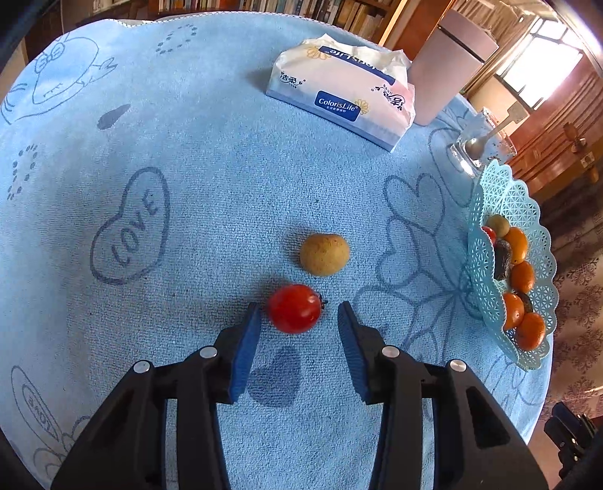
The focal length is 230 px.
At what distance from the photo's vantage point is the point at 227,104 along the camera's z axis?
161 millimetres

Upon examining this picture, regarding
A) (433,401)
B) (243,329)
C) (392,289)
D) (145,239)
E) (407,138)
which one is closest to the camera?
(433,401)

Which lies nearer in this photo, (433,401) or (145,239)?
(433,401)

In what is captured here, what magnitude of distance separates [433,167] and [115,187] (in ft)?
0.915

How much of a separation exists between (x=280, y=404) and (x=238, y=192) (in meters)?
0.131

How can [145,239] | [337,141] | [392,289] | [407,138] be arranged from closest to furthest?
[145,239] → [392,289] → [337,141] → [407,138]

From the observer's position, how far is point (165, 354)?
0.103m

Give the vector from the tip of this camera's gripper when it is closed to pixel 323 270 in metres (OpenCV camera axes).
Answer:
(0.013, -0.023, -0.006)

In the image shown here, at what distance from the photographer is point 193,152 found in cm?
14.1

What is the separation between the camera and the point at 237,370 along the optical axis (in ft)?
0.245

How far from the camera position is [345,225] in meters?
0.152

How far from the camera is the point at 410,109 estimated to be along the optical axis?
15.5cm

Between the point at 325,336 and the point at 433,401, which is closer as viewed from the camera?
the point at 433,401

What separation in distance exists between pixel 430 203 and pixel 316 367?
0.539ft

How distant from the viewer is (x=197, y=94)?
0.520 ft

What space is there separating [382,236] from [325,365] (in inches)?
3.71

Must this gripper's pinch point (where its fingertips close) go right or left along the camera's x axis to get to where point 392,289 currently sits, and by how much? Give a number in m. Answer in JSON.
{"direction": "right", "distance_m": 0.064}

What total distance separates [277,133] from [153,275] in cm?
13.3

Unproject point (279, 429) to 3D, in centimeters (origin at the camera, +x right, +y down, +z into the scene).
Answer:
(-1.1, 10.3, 10.3)

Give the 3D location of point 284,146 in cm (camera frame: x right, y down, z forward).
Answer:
(-1.1, -7.5, 16.0)

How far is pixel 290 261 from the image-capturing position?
13.6 centimetres

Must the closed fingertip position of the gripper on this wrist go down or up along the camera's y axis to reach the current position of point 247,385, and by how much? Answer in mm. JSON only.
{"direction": "down", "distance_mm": 40}

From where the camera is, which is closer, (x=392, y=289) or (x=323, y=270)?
(x=323, y=270)

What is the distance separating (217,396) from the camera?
0.063m

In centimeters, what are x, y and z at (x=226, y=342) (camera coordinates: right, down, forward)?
(-2.9, 3.8, 8.5)

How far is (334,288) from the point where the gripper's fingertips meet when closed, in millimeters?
26

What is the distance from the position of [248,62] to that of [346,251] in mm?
230
